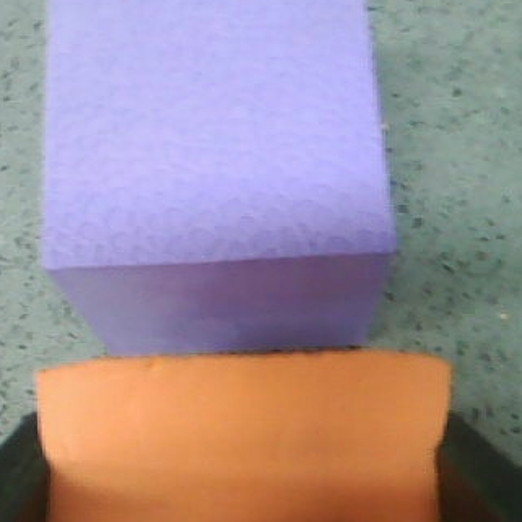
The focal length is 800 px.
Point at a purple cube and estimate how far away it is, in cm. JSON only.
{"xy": [217, 212], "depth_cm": 13.7}
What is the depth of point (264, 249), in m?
0.13
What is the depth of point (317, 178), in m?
0.14
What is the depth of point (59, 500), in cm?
10.0
